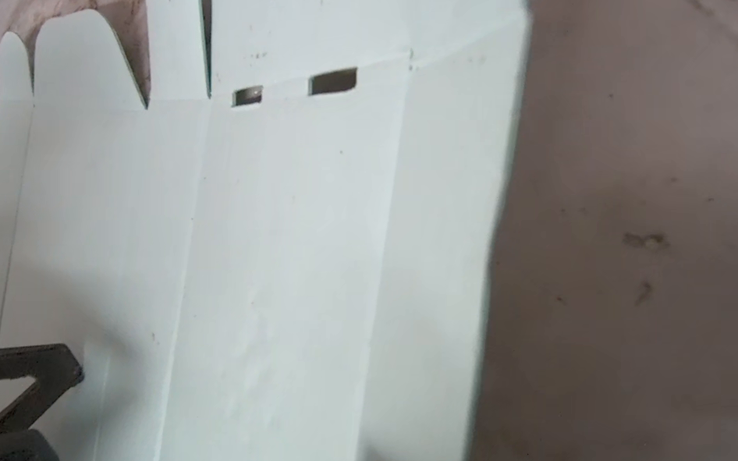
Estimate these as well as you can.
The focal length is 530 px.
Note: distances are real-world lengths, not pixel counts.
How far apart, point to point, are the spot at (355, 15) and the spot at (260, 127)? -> 1.7 inches
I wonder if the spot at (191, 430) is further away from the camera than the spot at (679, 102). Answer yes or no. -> Yes
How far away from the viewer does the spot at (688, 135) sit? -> 3.8 inches
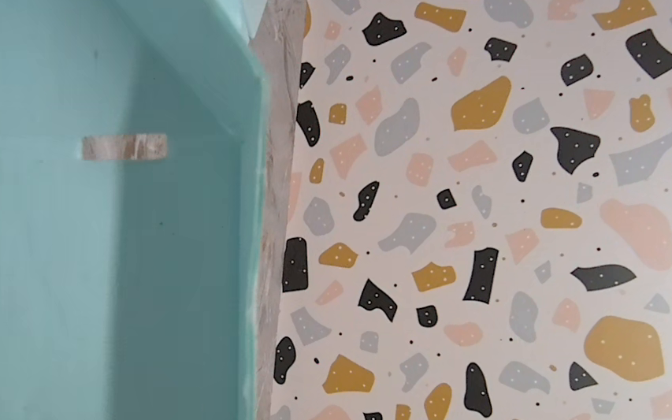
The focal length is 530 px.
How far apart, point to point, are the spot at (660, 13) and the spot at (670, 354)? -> 11.5 inches
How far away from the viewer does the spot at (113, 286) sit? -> 4.2 inches
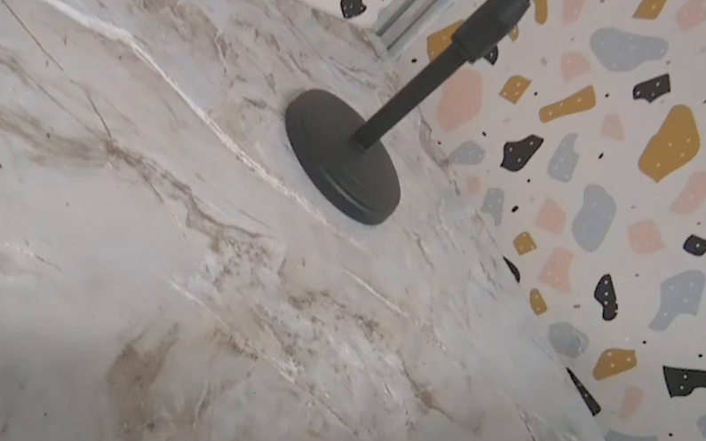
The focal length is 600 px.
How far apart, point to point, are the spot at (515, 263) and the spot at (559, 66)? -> 7.6 inches
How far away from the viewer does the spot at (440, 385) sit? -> 17.6 inches
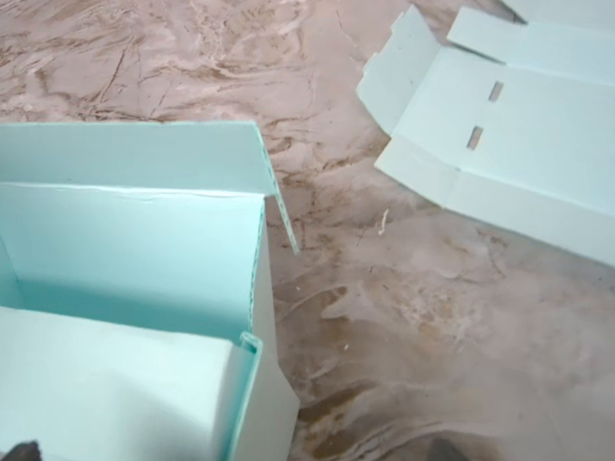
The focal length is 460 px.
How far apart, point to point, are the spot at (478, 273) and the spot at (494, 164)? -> 2.9 inches
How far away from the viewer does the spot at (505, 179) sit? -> 11.6 inches
